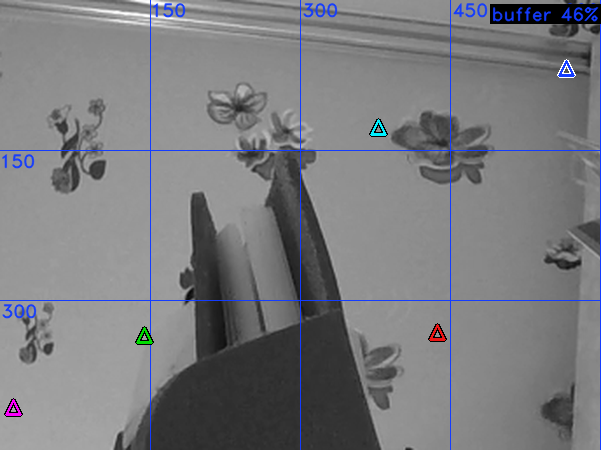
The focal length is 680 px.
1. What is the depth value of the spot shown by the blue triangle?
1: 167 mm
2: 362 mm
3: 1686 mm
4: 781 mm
4
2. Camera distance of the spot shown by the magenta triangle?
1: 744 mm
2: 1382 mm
1
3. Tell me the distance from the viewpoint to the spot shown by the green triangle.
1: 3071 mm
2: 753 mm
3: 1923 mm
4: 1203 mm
2
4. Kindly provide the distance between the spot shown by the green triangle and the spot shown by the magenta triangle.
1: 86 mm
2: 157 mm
2
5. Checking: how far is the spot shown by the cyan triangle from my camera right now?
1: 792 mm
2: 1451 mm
1
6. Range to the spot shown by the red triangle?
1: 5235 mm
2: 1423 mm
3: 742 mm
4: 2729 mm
3
